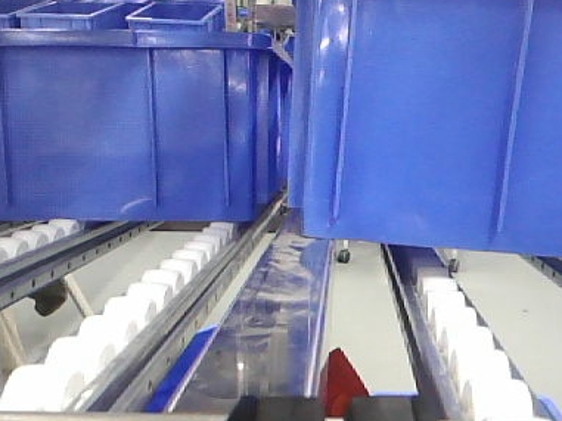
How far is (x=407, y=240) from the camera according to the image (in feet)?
1.528

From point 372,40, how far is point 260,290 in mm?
163

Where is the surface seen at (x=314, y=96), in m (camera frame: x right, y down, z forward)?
(0.021, -0.069, 0.438)

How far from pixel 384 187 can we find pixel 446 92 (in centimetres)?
7.0

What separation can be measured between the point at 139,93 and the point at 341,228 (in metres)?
0.299

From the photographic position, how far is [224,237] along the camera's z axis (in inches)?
26.63

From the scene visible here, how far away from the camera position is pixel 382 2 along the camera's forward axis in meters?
0.427

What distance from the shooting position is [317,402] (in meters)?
0.101

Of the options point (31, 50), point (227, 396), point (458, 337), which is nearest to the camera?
point (227, 396)

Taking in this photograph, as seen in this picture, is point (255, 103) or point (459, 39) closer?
point (459, 39)

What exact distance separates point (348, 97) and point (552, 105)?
123 millimetres

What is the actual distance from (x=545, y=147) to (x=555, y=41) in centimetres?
6.4

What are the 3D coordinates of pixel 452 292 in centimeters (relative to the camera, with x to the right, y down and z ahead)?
(11.2, 5.3, 46.7)

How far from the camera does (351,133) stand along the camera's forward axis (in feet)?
1.462

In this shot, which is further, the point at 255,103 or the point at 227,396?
the point at 255,103

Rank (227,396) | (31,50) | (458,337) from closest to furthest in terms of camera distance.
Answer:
(227,396)
(458,337)
(31,50)

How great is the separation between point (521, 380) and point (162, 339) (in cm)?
20.4

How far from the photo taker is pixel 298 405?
0.101 m

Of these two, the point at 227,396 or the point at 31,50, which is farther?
the point at 31,50

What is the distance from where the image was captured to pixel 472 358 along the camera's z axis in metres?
0.348

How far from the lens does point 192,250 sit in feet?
1.928

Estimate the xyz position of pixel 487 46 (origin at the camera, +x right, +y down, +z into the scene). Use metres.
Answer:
(0.121, -0.097, 0.424)

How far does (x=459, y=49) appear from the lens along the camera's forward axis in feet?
1.401
